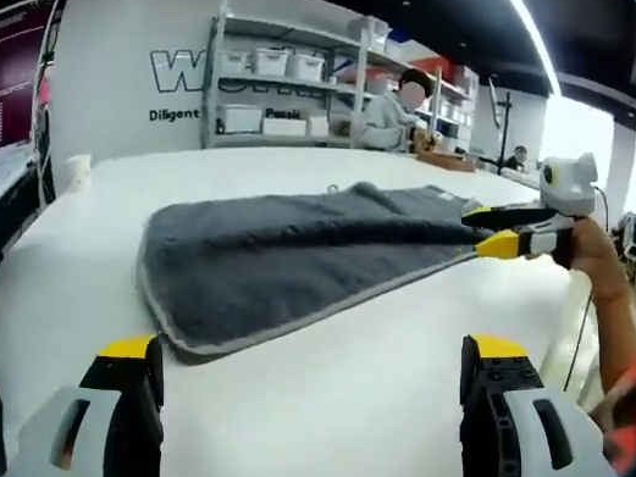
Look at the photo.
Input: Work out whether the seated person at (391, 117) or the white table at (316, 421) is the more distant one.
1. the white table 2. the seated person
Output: 2. the seated person
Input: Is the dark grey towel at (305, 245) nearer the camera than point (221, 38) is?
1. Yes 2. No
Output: 1. Yes
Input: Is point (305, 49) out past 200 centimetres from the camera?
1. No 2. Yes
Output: 2. Yes
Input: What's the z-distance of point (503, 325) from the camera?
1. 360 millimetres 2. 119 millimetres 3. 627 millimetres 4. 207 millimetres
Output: 4. 207 millimetres
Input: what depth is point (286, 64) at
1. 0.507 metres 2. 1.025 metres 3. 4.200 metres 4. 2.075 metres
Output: 4. 2.075 metres
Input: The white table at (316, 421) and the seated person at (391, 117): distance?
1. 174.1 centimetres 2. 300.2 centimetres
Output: 1. 174.1 centimetres
